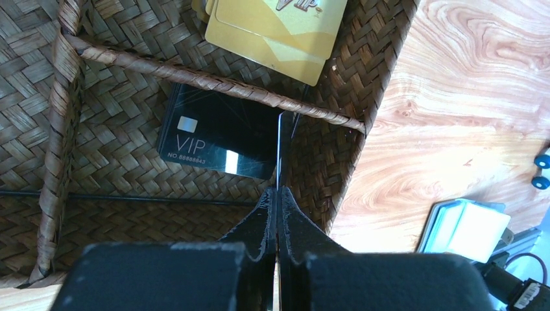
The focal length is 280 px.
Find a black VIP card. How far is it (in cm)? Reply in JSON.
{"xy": [218, 132], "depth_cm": 18.5}
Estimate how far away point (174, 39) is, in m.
0.171
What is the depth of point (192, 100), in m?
0.172
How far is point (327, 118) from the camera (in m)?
0.155
